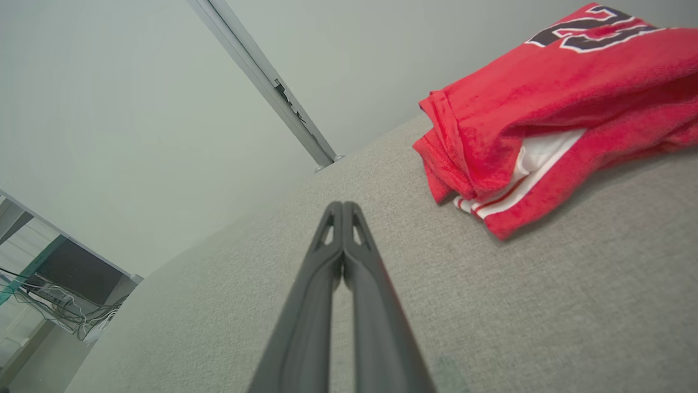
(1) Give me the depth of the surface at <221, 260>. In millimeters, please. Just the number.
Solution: 432
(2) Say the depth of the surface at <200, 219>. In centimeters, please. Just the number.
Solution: 94.4
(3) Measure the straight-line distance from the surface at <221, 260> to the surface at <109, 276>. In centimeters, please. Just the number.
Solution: 214.0
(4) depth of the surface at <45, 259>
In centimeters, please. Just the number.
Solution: 145.1
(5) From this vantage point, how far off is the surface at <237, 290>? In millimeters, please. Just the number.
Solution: 338
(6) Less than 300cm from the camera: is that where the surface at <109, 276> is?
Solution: Yes.
